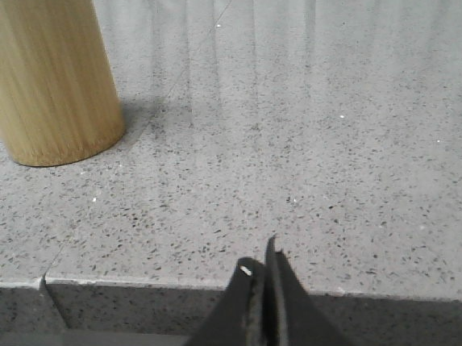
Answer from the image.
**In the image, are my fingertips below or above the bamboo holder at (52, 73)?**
In the image, the fingertips are below the bamboo holder at (52, 73).

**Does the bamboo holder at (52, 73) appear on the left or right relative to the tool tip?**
Left!

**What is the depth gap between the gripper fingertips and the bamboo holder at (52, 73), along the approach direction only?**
141 mm in the pointing direction.

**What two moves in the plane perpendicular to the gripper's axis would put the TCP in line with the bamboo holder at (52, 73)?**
Shift 123 mm left and 46 mm up.

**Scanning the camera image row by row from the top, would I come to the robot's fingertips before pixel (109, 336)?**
Yes.

